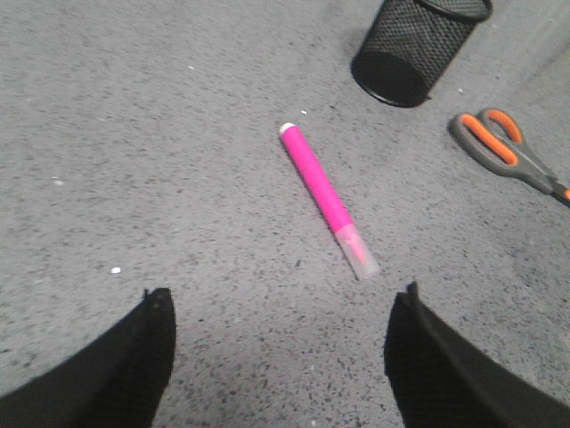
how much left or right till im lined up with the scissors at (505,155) 0.199 metres to the right
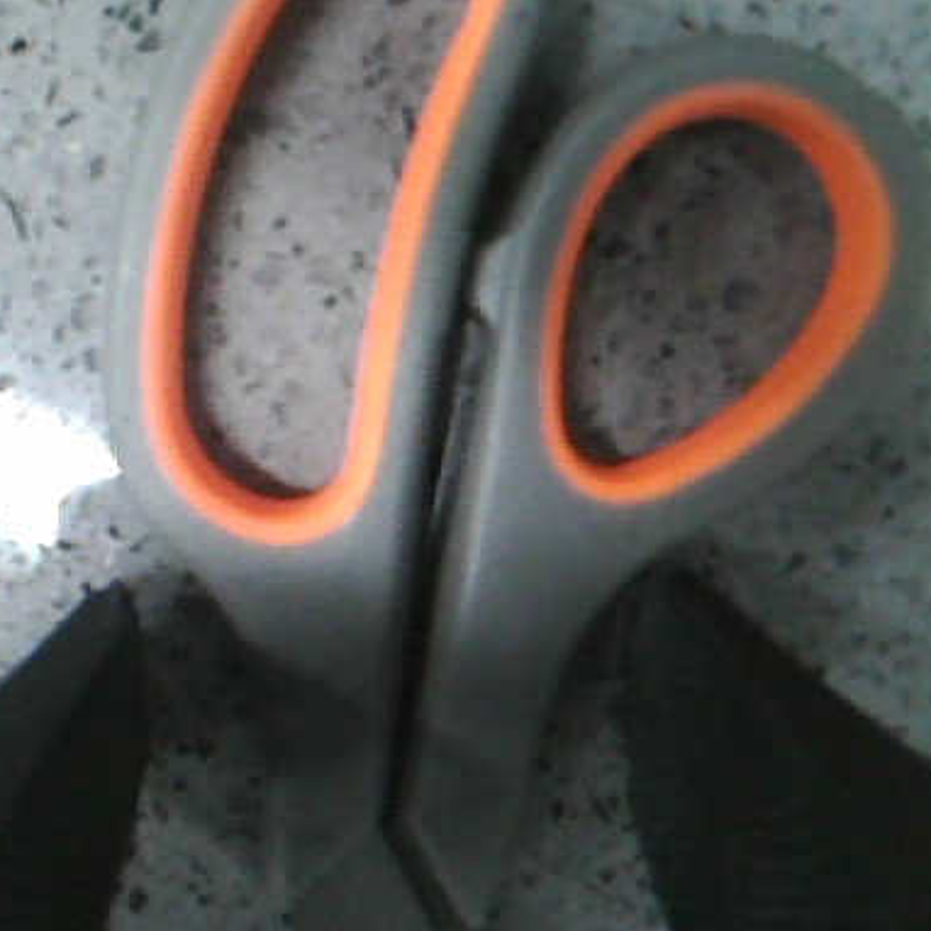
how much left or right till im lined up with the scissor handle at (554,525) 0.015 metres to the right
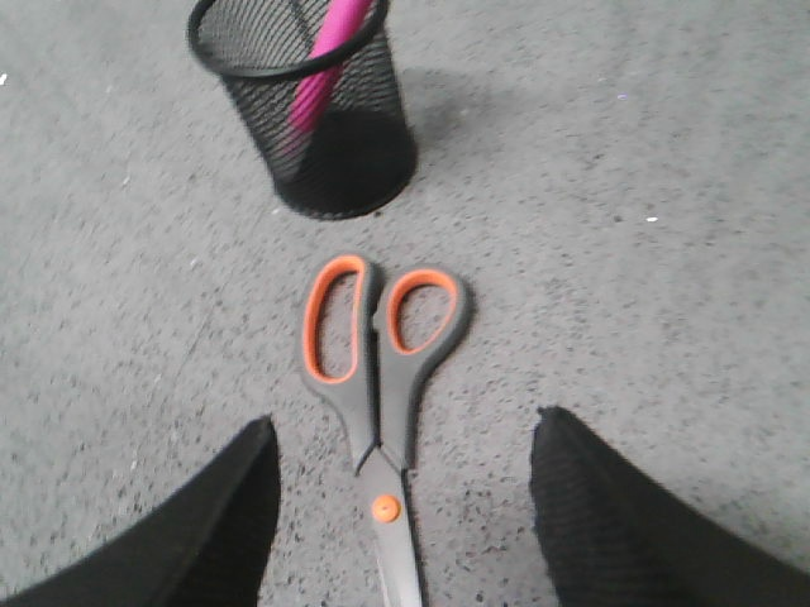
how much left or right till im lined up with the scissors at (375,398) 0.013 metres to the left
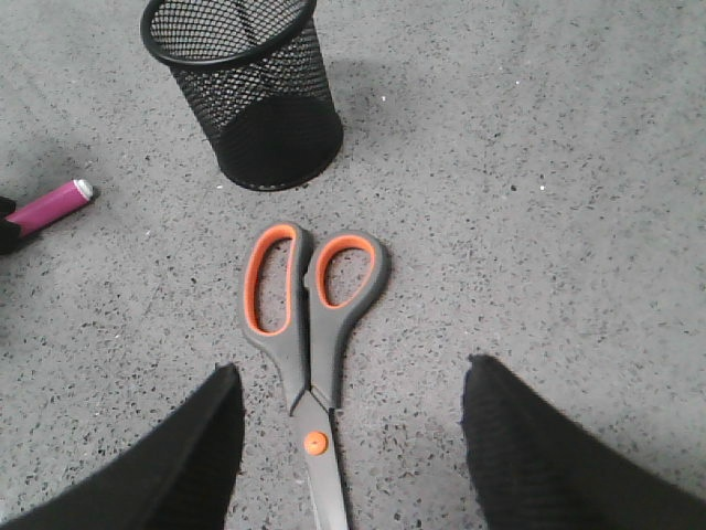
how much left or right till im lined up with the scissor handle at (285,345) 0.033 metres to the left
